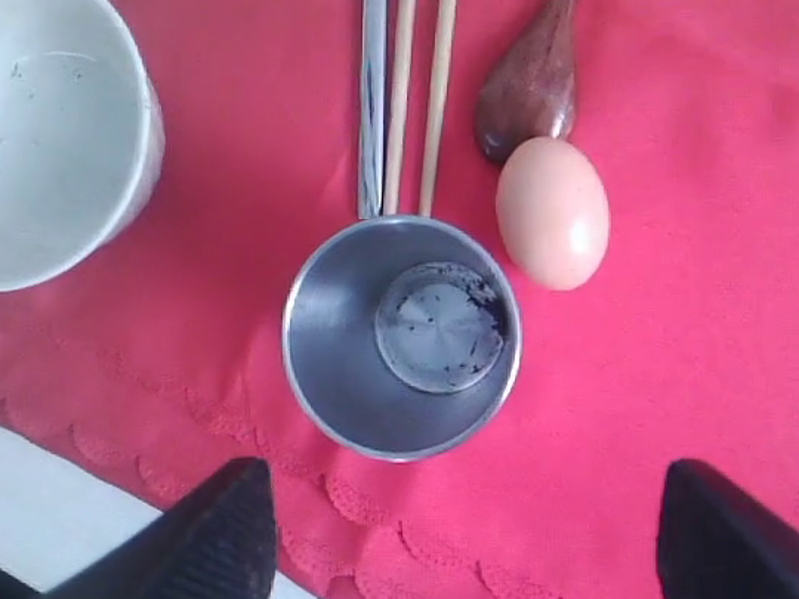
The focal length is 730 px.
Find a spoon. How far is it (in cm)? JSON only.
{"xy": [528, 92], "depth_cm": 28.9}
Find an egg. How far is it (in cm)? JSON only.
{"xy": [551, 193], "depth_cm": 26.5}
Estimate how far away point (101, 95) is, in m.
0.321
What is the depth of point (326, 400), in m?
0.245
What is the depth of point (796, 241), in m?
0.289
